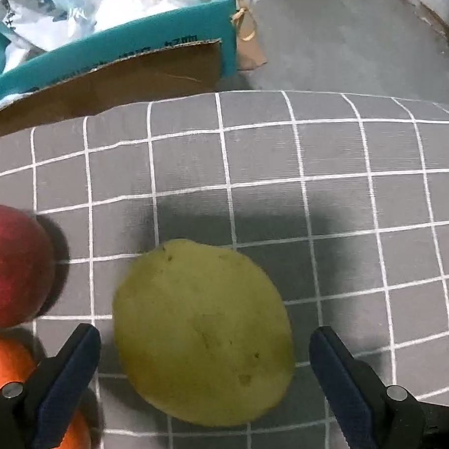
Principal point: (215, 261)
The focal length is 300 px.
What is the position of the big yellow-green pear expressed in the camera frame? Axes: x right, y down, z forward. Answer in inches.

(0.0, 1.1, 3.5)

